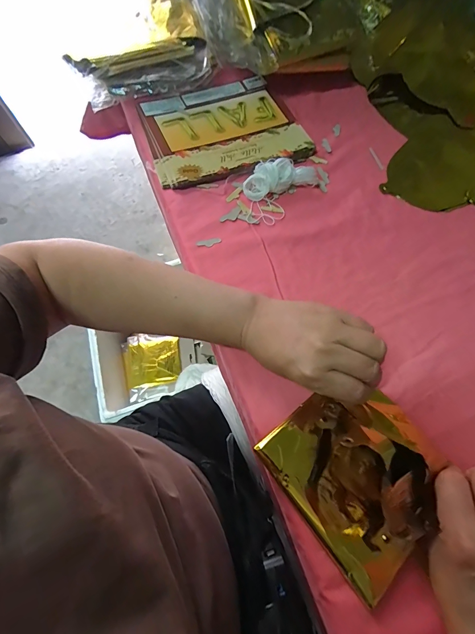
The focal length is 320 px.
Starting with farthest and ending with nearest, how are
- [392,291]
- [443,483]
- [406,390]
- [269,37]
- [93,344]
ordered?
[93,344]
[269,37]
[392,291]
[406,390]
[443,483]

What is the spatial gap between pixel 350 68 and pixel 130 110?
32.1 cm

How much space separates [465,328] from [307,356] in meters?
0.206

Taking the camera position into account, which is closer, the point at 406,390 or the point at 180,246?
the point at 406,390

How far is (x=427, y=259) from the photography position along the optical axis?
0.362m

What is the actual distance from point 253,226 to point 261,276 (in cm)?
7.0

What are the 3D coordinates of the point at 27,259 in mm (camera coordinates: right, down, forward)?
(-176, -49, 267)

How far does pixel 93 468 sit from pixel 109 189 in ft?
4.849

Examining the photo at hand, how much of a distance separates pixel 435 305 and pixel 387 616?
10.74 inches

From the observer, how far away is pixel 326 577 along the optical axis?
0.232 metres

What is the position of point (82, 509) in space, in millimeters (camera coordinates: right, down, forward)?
(-83, 104, 171)

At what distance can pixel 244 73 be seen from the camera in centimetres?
45.9

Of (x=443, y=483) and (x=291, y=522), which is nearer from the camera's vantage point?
(x=443, y=483)

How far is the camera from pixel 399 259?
1.182 feet

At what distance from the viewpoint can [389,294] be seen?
0.345 metres

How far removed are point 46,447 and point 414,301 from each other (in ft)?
1.153

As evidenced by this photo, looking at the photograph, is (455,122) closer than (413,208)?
No

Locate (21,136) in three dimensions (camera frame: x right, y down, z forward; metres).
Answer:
(-1.032, -0.861, 1.516)

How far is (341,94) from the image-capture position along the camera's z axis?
0.471 meters

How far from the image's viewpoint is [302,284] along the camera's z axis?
344 millimetres

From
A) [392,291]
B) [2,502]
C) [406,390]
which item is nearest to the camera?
[2,502]

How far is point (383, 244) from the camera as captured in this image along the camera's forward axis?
0.366m

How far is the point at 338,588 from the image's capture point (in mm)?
230
